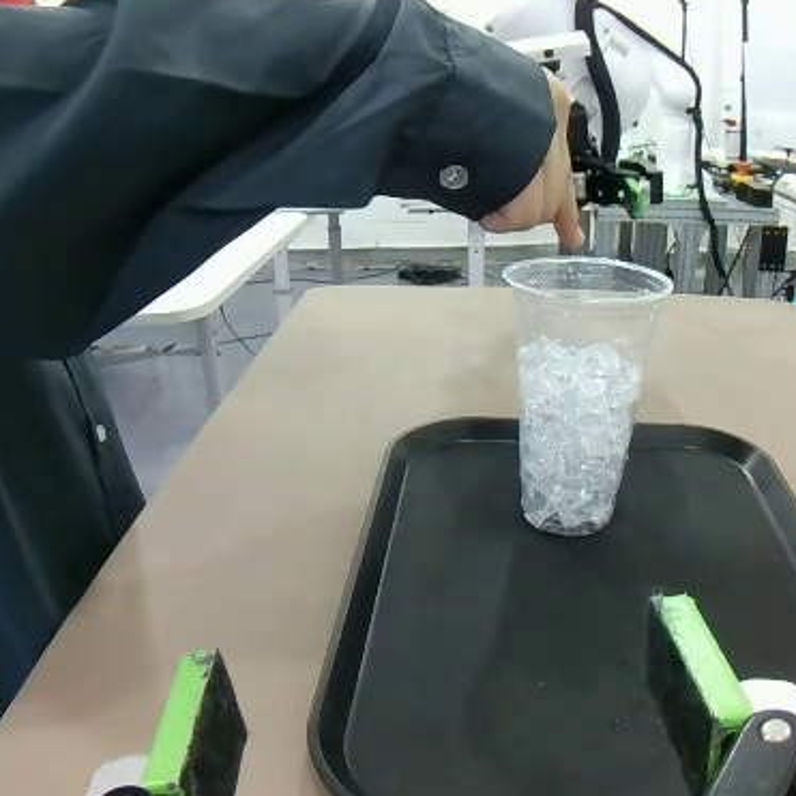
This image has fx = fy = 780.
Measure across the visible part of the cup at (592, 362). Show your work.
Real span ≈ 15.8 cm
Endpoints: (585, 257), (605, 525)
Span in pixels = √((605 − 585)² + (525 − 257)²) = 269 px
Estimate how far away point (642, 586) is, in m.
0.400
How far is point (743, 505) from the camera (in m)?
0.470
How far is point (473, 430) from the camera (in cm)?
55.8
